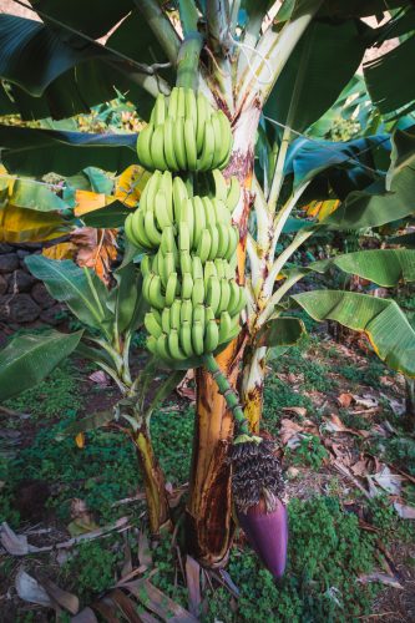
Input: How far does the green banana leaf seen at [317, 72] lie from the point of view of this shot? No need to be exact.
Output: 2.1 meters
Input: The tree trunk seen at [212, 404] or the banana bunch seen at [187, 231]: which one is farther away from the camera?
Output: the tree trunk
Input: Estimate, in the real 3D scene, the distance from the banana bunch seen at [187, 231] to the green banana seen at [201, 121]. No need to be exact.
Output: 0.3 meters
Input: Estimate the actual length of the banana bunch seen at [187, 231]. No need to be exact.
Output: 0.7 meters
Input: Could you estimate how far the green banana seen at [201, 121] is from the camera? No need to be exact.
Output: 1.2 meters
